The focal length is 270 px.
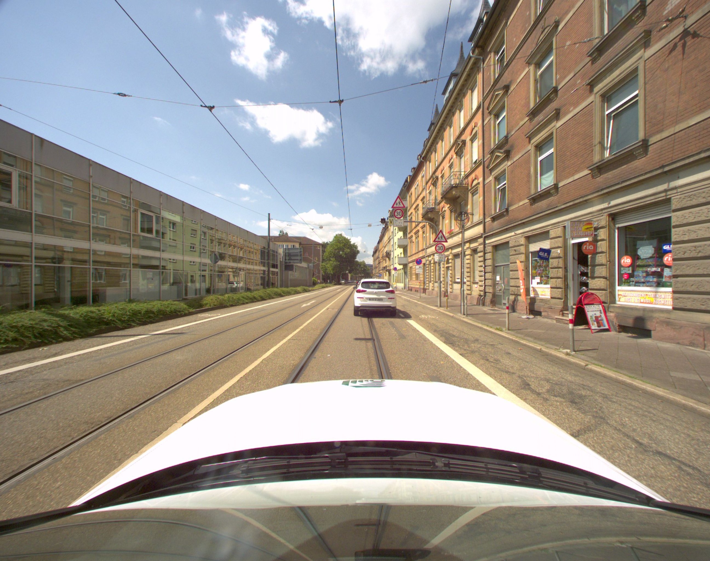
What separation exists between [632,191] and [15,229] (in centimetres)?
2016

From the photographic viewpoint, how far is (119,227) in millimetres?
14167

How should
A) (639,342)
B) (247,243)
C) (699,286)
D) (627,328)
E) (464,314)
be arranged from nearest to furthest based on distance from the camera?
1. (699,286)
2. (639,342)
3. (627,328)
4. (464,314)
5. (247,243)

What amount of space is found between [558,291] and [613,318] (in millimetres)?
2159

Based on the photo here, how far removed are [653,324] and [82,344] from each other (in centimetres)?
1389

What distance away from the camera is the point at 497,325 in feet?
29.5

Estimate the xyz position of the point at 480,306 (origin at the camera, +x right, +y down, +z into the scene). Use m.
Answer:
(6.86, 1.53, 15.16)

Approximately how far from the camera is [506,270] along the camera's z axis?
13.3m

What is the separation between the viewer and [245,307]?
15.7m

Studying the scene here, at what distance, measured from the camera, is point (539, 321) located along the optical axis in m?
9.65

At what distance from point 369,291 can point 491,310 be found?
6.51m

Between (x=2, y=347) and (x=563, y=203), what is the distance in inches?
609

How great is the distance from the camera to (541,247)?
10.7 meters

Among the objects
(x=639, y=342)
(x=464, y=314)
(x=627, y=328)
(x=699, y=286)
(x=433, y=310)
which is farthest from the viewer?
(x=433, y=310)

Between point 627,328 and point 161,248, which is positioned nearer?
point 627,328

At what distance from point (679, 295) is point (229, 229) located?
2885 cm

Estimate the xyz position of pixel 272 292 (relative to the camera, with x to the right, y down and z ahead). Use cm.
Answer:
(-798, 122, 2414)

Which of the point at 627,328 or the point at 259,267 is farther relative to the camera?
the point at 259,267

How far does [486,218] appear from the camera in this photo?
49.2ft

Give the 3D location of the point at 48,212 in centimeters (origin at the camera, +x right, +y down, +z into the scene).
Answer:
(-1290, -273, 1099)

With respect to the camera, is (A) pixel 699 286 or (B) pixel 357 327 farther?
(B) pixel 357 327

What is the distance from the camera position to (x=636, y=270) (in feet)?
24.7

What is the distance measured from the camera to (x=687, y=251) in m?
5.73
